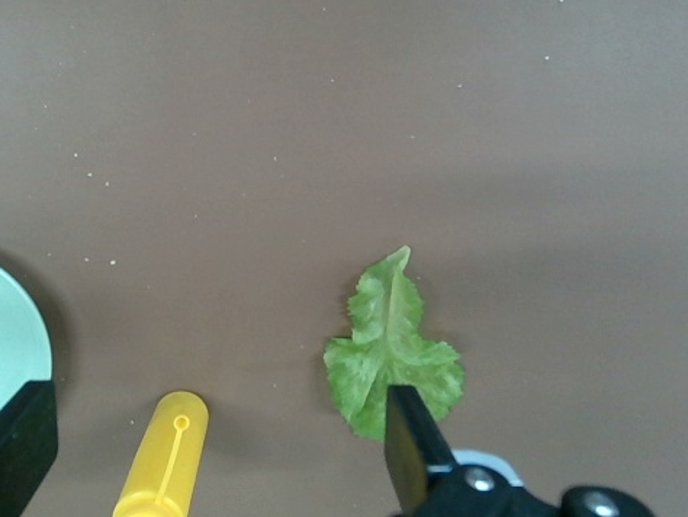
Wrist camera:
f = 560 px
Question: To increase the gap between the green lettuce leaf and the yellow squeeze bottle at x=151, y=510 by moving only the green lettuce leaf, do I sweep it right or left in the image?
Answer: Right.

Question: Nudge the yellow squeeze bottle at x=151, y=510 a little leftward in the picture: are the green lettuce leaf and the yellow squeeze bottle at x=151, y=510 then further apart or closer together?
Answer: Further apart.

